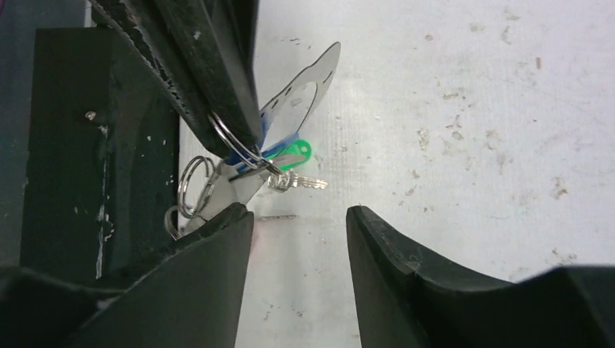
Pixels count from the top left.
Point column 29, row 223 is at a depth of 12.1 inches.
The estimated depth of point column 486, row 175 from the camera is 12.7 inches.
The distance between the lens and point column 612, row 229 is 12.6 inches.
Point column 62, row 152 lies at roughly 12.4 inches from the camera.
Relative to the camera, point column 209, row 263 sits at a depth of 3.5 inches.
From the viewpoint of this photo, point column 373, row 44 is 13.2 inches away.
